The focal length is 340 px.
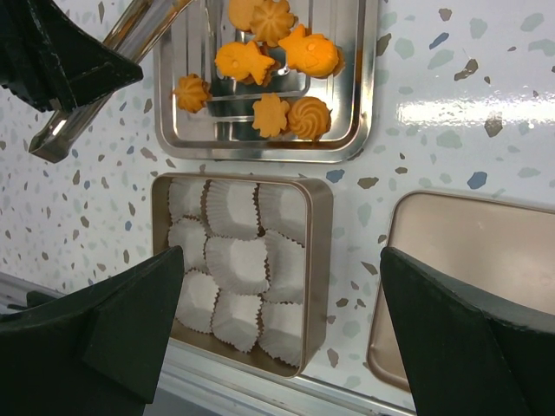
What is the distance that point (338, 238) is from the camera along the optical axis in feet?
1.100

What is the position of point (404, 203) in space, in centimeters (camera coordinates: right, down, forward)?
(10.6, -0.9, 30.1)

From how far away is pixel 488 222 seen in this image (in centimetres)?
27.4

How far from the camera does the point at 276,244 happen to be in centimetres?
34.6

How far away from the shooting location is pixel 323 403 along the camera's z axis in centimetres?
36.5

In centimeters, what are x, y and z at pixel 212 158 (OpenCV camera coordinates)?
(-8.0, -6.1, 38.0)

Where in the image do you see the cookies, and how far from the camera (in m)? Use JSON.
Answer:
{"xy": [243, 61], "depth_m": 0.339}

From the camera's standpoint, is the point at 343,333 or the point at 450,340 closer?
the point at 450,340

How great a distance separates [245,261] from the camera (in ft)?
1.258

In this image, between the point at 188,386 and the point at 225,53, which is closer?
the point at 225,53

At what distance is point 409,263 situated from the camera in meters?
0.117

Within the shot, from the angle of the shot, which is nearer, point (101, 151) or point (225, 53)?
point (225, 53)

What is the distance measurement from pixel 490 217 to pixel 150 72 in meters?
0.403

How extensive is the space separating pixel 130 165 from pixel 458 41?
15.65 inches

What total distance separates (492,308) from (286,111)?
279mm

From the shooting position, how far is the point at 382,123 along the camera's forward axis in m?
0.303

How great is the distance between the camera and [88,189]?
49.9 cm

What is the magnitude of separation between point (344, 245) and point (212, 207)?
0.147 m
